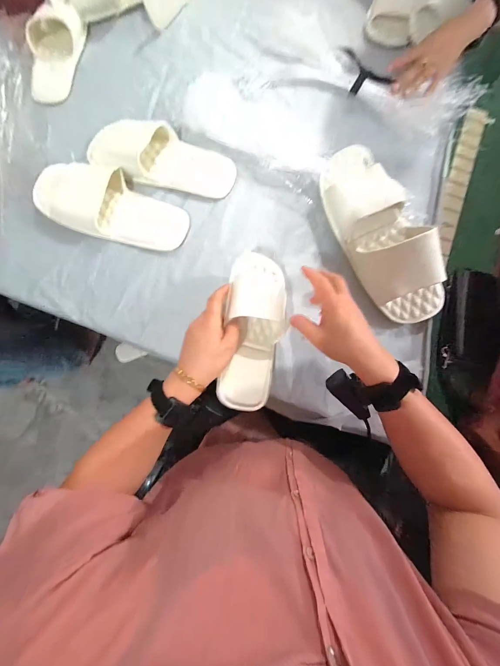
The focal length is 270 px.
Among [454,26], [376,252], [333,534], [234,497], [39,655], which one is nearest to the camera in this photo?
[39,655]

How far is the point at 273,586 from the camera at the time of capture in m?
0.221

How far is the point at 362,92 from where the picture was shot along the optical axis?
1.796 feet

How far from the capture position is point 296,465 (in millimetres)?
381

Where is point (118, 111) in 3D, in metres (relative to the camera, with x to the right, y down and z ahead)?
(-0.261, -0.440, 0.543)

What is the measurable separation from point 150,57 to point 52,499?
0.798 metres

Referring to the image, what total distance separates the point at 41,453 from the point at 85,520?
1024mm

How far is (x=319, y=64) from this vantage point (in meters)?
0.550

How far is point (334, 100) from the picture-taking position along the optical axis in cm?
55.2

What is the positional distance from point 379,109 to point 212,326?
0.568 meters

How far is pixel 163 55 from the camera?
1.845ft

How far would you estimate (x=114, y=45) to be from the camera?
0.563m

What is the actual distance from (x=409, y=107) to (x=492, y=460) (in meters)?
0.642

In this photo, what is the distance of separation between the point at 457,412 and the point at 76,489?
1.812ft

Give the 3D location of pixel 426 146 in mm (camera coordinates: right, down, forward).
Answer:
(340, -360, 528)

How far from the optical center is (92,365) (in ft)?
3.543

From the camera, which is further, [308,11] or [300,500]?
[308,11]

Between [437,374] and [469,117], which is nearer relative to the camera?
[437,374]

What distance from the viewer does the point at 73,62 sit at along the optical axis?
551mm

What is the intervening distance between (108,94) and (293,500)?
788mm

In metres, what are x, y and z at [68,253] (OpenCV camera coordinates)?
(-0.321, -0.142, 0.485)

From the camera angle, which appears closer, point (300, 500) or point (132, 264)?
point (300, 500)

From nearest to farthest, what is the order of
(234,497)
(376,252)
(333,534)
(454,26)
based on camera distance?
1. (333,534)
2. (234,497)
3. (376,252)
4. (454,26)
